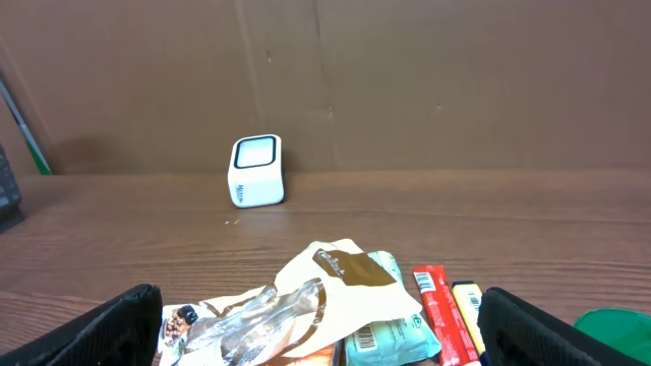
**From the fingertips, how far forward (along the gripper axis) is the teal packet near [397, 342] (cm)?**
roughly 11.7 centimeters

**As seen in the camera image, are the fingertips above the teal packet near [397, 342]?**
yes

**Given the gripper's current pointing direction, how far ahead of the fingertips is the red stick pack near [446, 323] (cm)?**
roughly 14.1 centimeters

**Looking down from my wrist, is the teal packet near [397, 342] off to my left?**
no

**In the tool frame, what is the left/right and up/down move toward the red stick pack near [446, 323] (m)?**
right 0.108 meters, then down 0.164 meters

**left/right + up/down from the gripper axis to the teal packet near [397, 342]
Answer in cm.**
right 6.0 centimeters, then down 15.8 centimeters

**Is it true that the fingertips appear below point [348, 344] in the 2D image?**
no

